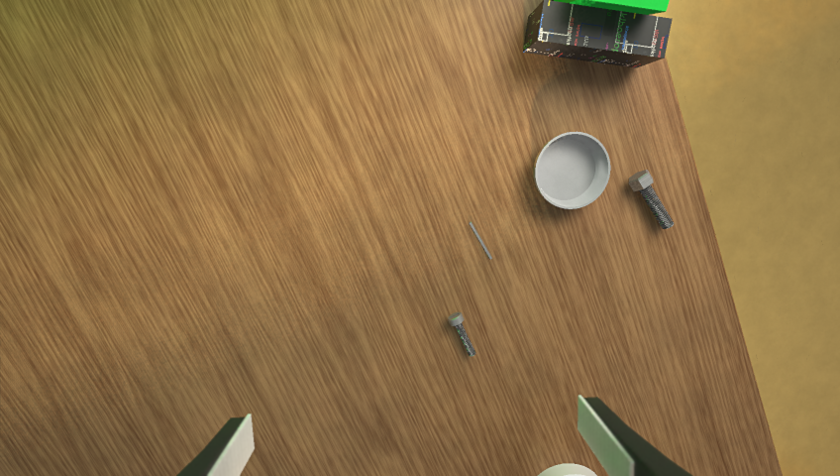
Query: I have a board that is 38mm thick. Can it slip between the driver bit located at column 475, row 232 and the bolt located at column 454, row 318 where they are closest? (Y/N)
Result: Y
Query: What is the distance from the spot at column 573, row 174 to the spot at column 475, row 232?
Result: 108mm
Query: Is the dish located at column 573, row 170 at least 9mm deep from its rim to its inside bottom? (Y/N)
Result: Y
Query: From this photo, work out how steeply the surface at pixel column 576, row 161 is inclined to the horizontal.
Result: 0 degrees
